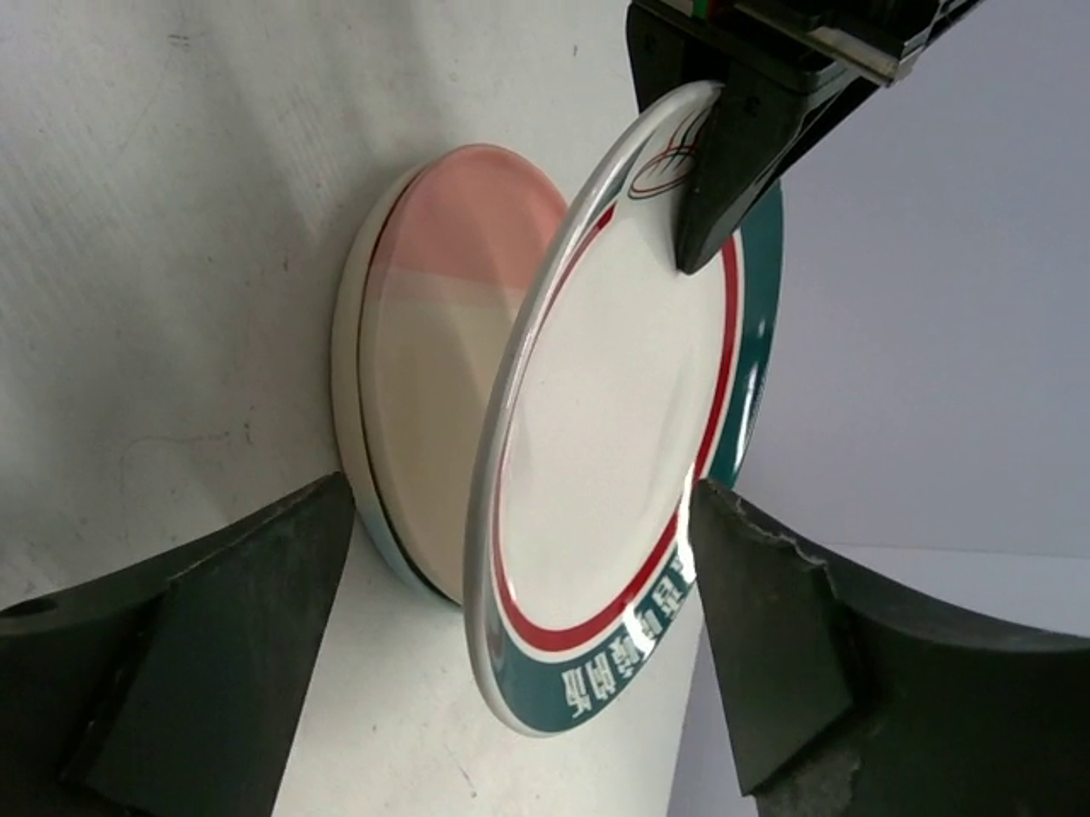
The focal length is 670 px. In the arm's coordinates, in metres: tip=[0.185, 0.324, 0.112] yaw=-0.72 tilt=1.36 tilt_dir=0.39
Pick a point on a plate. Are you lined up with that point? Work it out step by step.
Plate: at (631, 378)
Going straight down, the gripper lands at: (219, 500)
Gap right in the picture ≈ 0.080 m
Gap up in the picture ≈ 0.044 m
Picture right, in the arm's axes = (cos(yaw), sin(yaw)) = (cos(-0.72), sin(-0.72)) = (0.752, -0.659)
Picture up, in the arm's axes = (-sin(yaw), cos(yaw)) = (0.659, 0.752)
Move = gap right × picture right + gap up × picture up = 0.080 × (0.752, -0.659) + 0.044 × (0.659, 0.752) = (0.089, -0.020) m
Goal = tip + move = (0.185, 0.324) + (0.089, -0.020) = (0.274, 0.304) m
Distance to move = √(0.089² + (-0.020)²) = 0.091 m
Lined up (within 0.02 m)? 0.091 ≥ 0.02, so no
